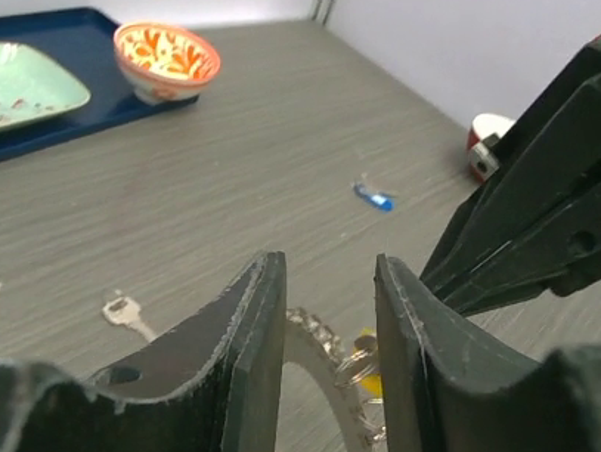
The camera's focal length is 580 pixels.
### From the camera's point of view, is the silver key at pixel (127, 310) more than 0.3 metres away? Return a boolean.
True

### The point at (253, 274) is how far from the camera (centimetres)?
Roughly 12.7 centimetres

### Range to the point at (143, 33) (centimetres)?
Roughly 65.6 centimetres

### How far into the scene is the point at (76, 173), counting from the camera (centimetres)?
Roughly 53.3 centimetres

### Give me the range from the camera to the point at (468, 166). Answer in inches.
Roughly 30.4 inches

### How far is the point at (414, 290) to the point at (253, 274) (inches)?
Roughly 1.4 inches

